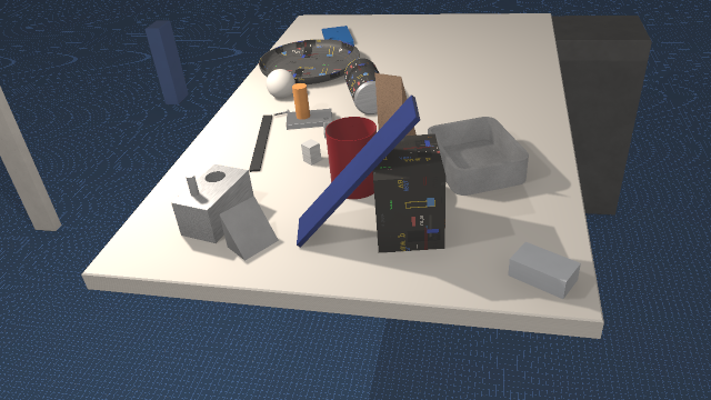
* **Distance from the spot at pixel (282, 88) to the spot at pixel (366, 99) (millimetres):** 180 millimeters
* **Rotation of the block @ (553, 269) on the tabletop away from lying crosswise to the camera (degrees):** 40°
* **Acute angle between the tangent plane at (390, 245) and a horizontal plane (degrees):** 90°
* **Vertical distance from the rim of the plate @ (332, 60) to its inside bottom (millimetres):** 24 millimeters
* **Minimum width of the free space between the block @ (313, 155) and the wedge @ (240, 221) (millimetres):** 173 millimeters
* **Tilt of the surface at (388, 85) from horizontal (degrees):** 90°
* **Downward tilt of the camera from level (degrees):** 35°
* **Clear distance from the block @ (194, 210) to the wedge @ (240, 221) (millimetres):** 20 millimeters
